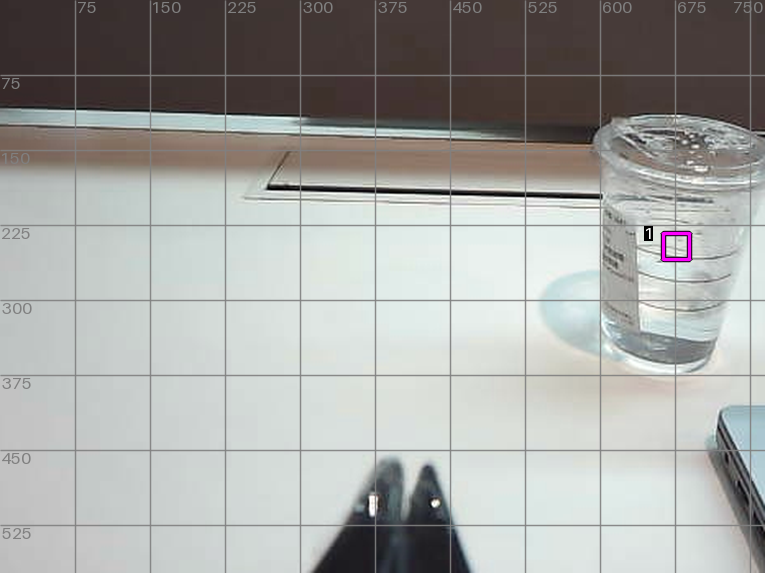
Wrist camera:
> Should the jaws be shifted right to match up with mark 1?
Yes
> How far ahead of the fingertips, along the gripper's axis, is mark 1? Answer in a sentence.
The remaining forward travel before the fingers are even with mark 1 is 9.9 in.
